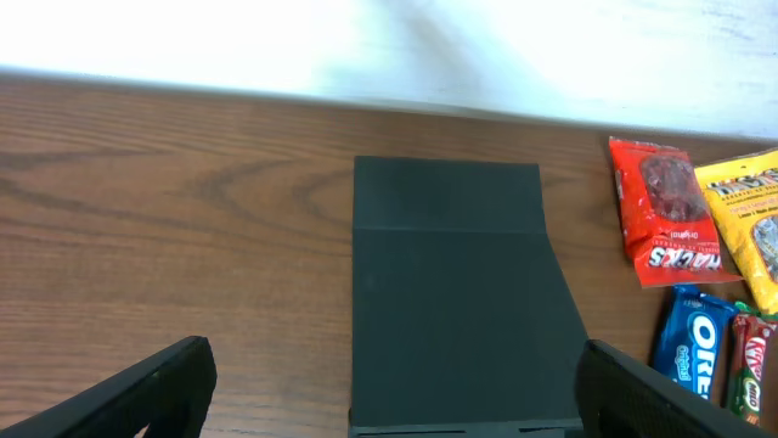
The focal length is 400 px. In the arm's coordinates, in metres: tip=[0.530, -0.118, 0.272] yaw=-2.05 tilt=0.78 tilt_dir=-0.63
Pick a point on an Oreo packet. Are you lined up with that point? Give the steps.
Oreo packet: at (700, 312)
Where the gripper would land, going straight down: (344, 349)
Offset right in the picture ≈ 0.338 m
Offset up in the picture ≈ 0.038 m
Picture right, in the arm's axes = (cos(yaw), sin(yaw)) = (cos(-2.05), sin(-2.05)) = (-0.461, -0.887)
Picture up, in the arm's axes = (-sin(yaw), cos(yaw)) = (0.887, -0.461)
Move = offset right · picture right + offset up · picture up = 0.338 · (-0.461, -0.887) + 0.038 · (0.887, -0.461) = (-0.122, -0.317) m
Target = tip + move = (0.530, -0.118) + (-0.122, -0.317) = (0.408, -0.435) m
Length of the move = √((-0.122)² + (-0.317)²) = 0.340 m
Lined up (within 0.02 m)? 0.340 ≥ 0.02, so no
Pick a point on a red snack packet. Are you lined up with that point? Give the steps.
Red snack packet: at (671, 237)
Where the gripper would land, going straight down: (344, 349)
Offset right in the picture ≈ 0.319 m
Offset up in the picture ≈ 0.111 m
Picture right, in the arm's axes = (cos(yaw), sin(yaw)) = (cos(-2.05), sin(-2.05)) = (-0.461, -0.887)
Picture up, in the arm's axes = (-sin(yaw), cos(yaw)) = (0.887, -0.461)
Move = offset right · picture right + offset up · picture up = 0.319 · (-0.461, -0.887) + 0.111 · (0.887, -0.461) = (-0.049, -0.334) m
Target = tip + move = (0.530, -0.118) + (-0.049, -0.334) = (0.481, -0.452) m
Length of the move = √((-0.049)² + (-0.334)²) = 0.338 m
Lined up (within 0.02 m)? 0.338 ≥ 0.02, so no
